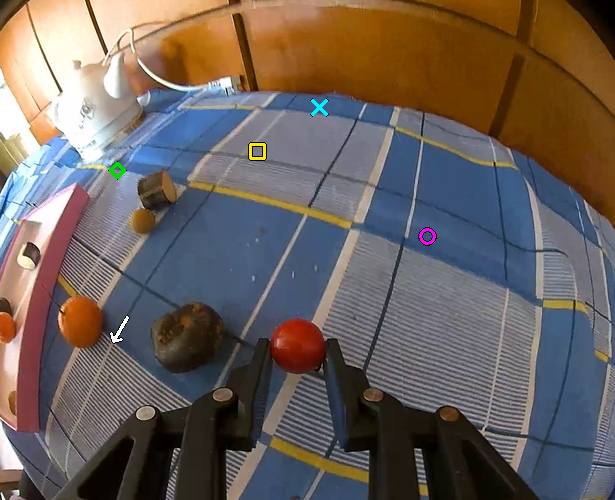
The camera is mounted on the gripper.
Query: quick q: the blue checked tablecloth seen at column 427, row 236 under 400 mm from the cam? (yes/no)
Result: yes
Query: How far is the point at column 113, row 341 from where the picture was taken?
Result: around 146 mm
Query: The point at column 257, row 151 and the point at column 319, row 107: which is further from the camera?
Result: the point at column 319, row 107
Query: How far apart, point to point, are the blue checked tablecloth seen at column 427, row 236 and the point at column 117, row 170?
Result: around 372 mm
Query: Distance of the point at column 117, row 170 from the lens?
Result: around 265 mm
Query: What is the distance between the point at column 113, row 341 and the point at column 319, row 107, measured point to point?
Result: around 338 mm
